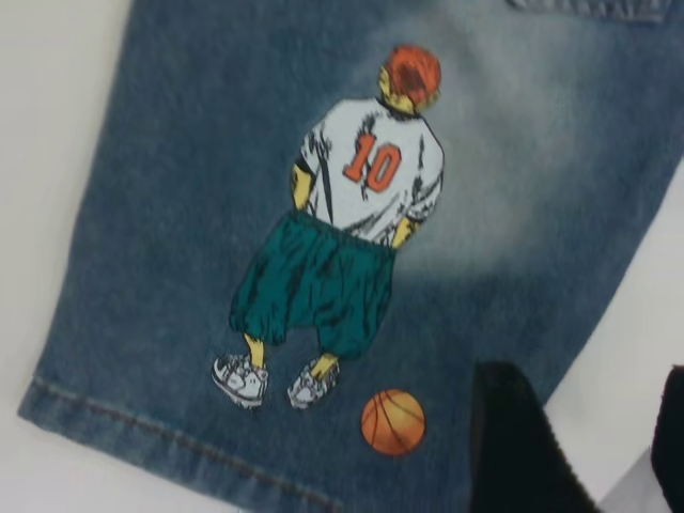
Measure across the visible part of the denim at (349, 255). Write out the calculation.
Actual span ≈ 24.2 cm
Endpoints: (70, 255), (632, 255)
Span in the image = 632 - 70 = 562 px
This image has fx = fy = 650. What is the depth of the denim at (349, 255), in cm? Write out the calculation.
Depth = focal length · actual span / span in the image = 650 · 24.2 / 562 = 28.0 cm
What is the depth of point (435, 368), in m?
0.288
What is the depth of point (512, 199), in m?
0.288
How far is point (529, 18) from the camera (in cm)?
28.8
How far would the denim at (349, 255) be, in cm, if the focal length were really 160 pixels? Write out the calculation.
Depth = focal length · actual span / span in the image = 160 · 24.2 / 562 = 6.9 cm
